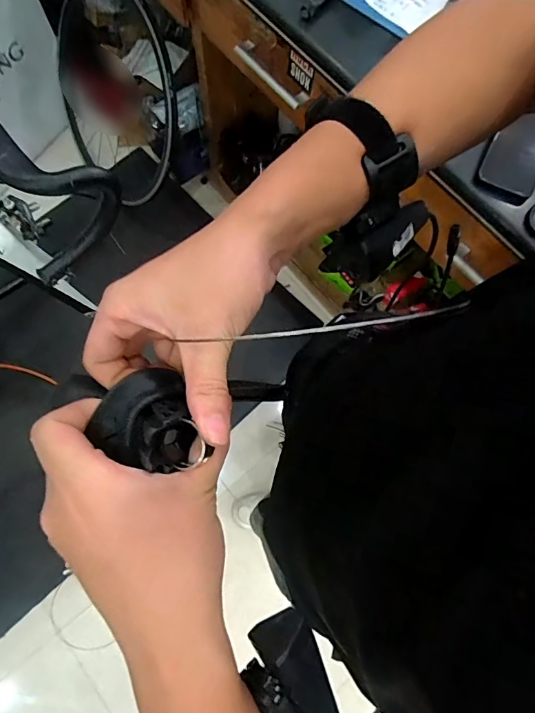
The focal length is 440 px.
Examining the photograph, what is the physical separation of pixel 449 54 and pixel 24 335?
6.041 feet

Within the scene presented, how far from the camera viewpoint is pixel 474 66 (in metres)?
0.26

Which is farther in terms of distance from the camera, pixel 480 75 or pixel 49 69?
pixel 49 69

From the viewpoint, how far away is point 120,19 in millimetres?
1319

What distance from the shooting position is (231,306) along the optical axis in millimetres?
232

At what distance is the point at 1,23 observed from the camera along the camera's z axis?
1266 millimetres

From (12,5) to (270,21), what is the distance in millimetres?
1054

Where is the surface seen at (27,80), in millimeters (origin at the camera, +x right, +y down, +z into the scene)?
(-804, -926, 1432)

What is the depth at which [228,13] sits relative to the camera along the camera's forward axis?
0.86m

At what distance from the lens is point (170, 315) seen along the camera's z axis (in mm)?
233

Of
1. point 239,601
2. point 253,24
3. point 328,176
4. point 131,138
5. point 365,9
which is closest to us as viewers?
point 328,176

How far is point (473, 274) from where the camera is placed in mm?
739

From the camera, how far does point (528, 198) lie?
0.63 metres

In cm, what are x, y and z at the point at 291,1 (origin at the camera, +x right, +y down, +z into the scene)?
(3.8, -56.8, 69.6)

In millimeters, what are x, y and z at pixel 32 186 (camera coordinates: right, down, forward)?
(-237, -170, 432)

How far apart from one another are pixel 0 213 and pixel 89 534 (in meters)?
0.67

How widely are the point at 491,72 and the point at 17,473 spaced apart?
1694 mm

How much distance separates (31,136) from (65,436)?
1745mm

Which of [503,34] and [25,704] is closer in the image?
[503,34]

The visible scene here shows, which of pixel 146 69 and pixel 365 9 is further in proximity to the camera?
pixel 146 69

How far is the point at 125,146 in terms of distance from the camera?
1.56m

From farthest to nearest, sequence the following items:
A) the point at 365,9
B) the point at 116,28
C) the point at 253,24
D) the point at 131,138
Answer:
the point at 131,138 > the point at 116,28 > the point at 253,24 > the point at 365,9

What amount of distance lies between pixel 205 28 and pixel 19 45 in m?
0.80
